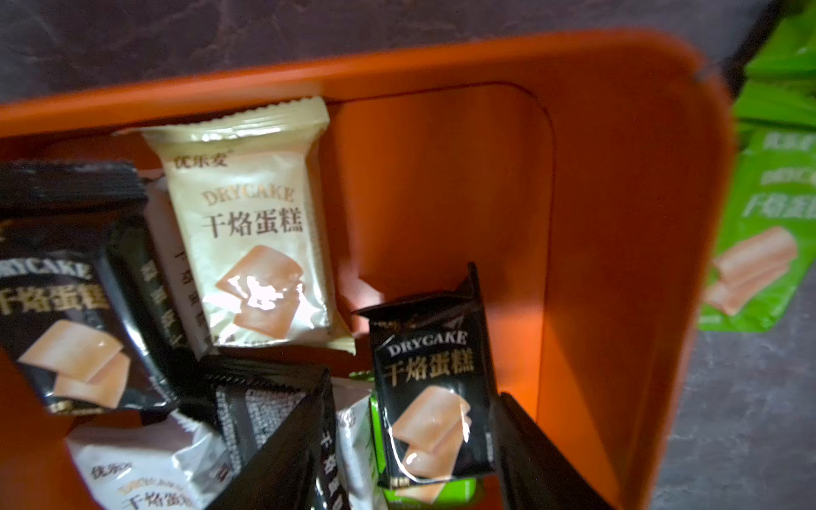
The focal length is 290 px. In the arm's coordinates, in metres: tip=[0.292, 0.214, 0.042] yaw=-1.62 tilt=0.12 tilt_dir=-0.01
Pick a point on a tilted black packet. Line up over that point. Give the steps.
Tilted black packet: pixel (433, 383)
Spot straight below the gripper: (404, 406)
Offset right in the image ~ 0.010 m
Offset up in the image ~ 0.006 m
Image right, in the arm's axes = (cos(yaw), sin(yaw)) = (cos(-1.62), sin(-1.62)) = (-0.049, -0.999)
Image up, in the arm's axes = (-sin(yaw), cos(yaw)) = (0.999, -0.049)
Move = offset right * image right + offset up * image up = 0.010 * (-0.049, -0.999) + 0.006 * (0.999, -0.049) = (0.006, -0.010) m
New position = tip + move = (0.292, 0.214) + (0.006, -0.010) = (0.298, 0.204) m
Length of the move = sqrt(0.006**2 + (-0.010)**2) = 0.012 m
Lined up to begin with (within 0.02 m)? 0.012 < 0.02, so yes
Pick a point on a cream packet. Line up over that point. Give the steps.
Cream packet: pixel (256, 221)
Spot straight below the gripper: (404, 406)
Offset right in the image ~ -0.046 m
Offset up in the image ~ 0.058 m
Image right, in the arm's axes = (cos(yaw), sin(yaw)) = (cos(-1.62), sin(-1.62)) = (-0.049, -0.999)
Image up, in the arm's axes = (-sin(yaw), cos(yaw)) = (0.999, -0.049)
Move = offset right * image right + offset up * image up = -0.046 * (-0.049, -0.999) + 0.058 * (0.999, -0.049) = (0.060, 0.043) m
New position = tip + move = (0.292, 0.214) + (0.060, 0.043) = (0.352, 0.257) m
Length of the move = sqrt(0.060**2 + 0.043**2) = 0.074 m
Lined up to begin with (within 0.02 m)? 0.074 >= 0.02, so no
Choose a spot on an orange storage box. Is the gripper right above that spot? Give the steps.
Orange storage box: pixel (617, 221)
Spot straight below the gripper: (404, 406)
Offset right in the image ~ 0.051 m
Offset up in the image ~ 0.063 m
Image right, in the arm's axes = (cos(yaw), sin(yaw)) = (cos(-1.62), sin(-1.62)) = (-0.049, -0.999)
Image up, in the arm's axes = (-sin(yaw), cos(yaw)) = (0.999, -0.049)
Move = offset right * image right + offset up * image up = 0.051 * (-0.049, -0.999) + 0.063 * (0.999, -0.049) = (0.060, -0.054) m
New position = tip + move = (0.292, 0.214) + (0.060, -0.054) = (0.352, 0.160) m
Length of the move = sqrt(0.060**2 + (-0.054)**2) = 0.081 m
Lined up (within 0.02 m)? 0.081 >= 0.02, so no
